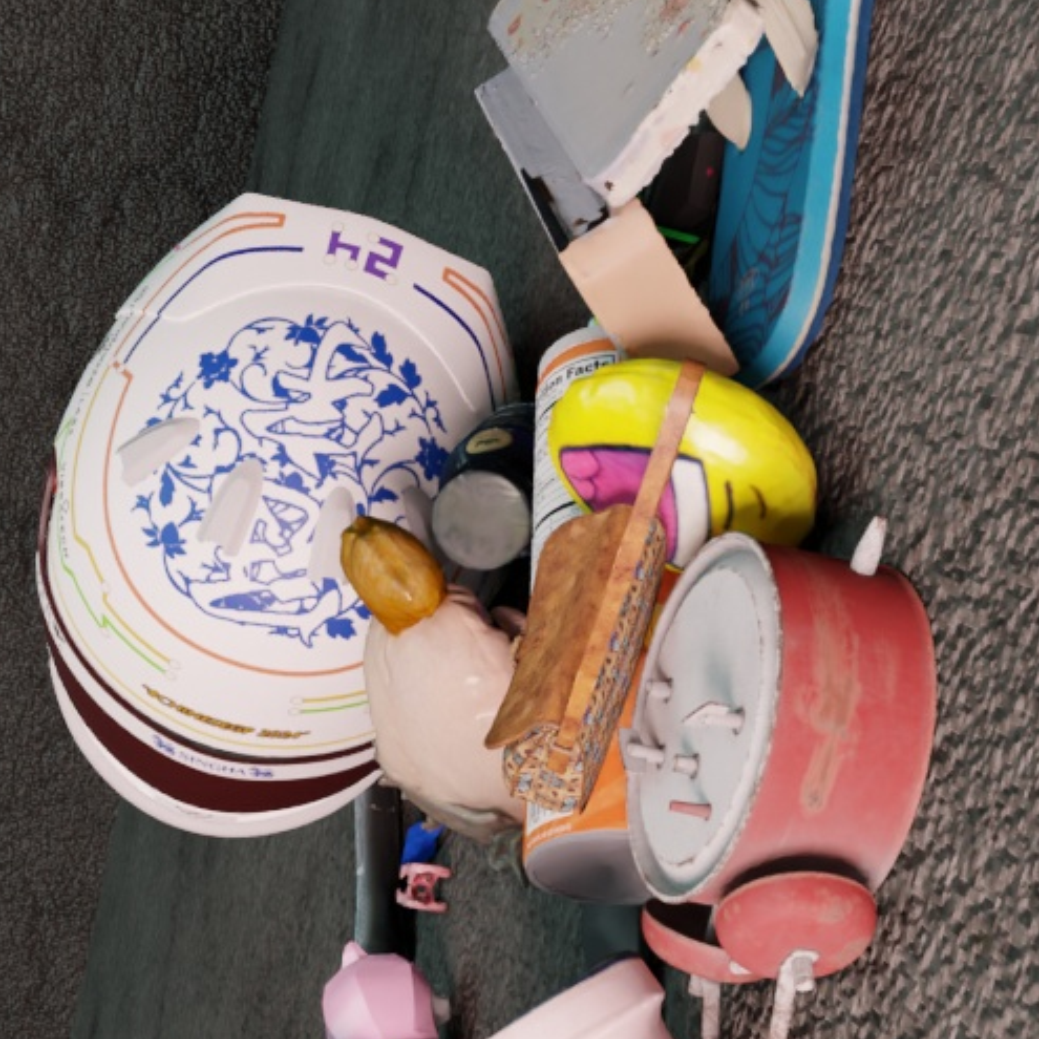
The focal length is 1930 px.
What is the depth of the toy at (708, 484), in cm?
62.4
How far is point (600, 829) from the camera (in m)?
0.671
